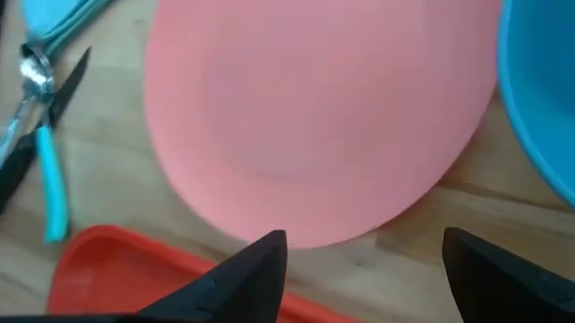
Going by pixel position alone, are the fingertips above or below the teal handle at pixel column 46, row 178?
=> Below
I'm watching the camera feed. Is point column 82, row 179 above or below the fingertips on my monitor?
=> Above
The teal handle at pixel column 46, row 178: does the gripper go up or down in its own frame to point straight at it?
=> Down
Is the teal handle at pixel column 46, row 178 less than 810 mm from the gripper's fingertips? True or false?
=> True
